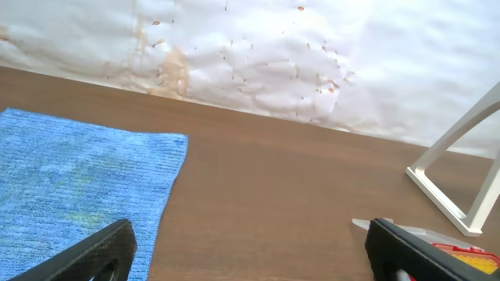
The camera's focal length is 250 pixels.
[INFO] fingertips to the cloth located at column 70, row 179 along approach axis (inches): 7.0
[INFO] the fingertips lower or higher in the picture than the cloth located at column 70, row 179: lower
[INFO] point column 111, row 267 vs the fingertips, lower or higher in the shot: lower
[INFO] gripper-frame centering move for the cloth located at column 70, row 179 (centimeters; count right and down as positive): -23.2, 11.2
